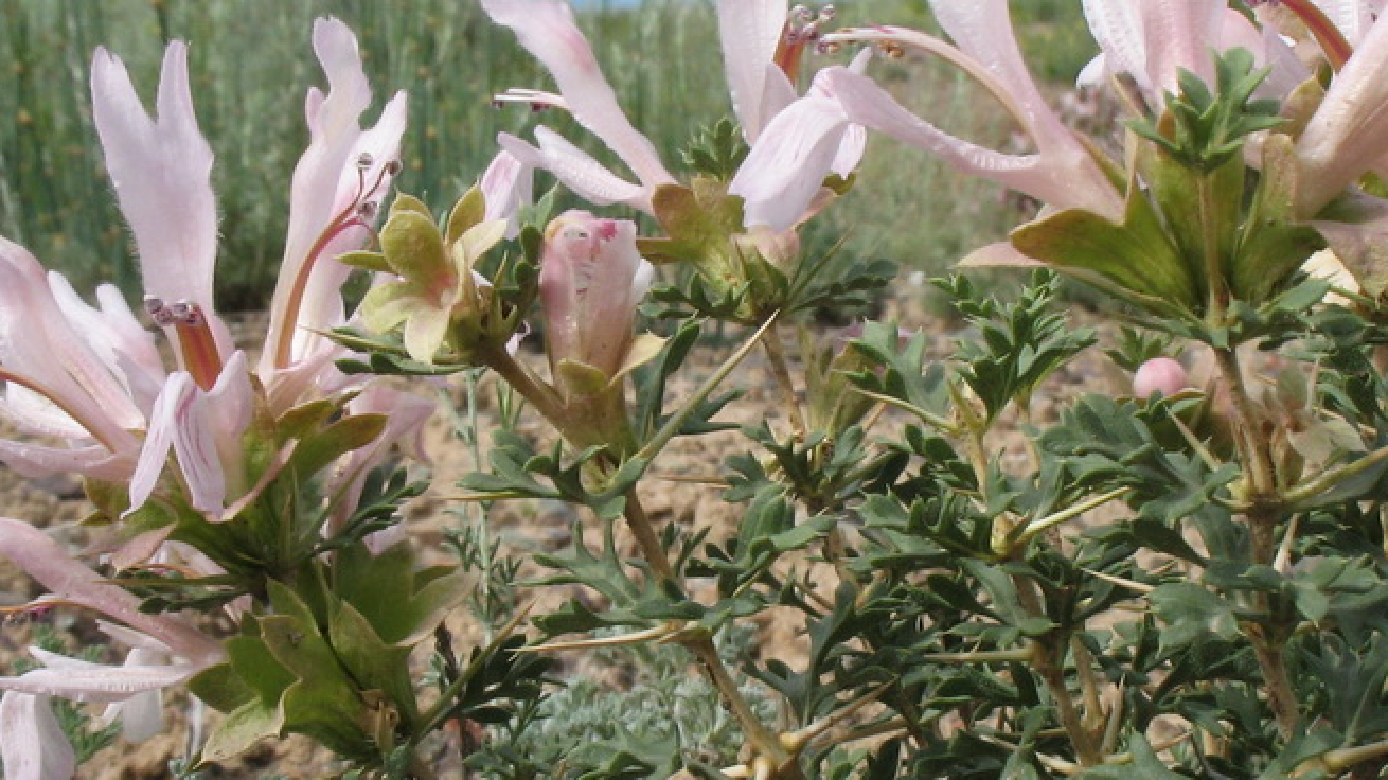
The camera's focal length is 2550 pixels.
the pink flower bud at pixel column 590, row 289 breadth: 0.3 inches
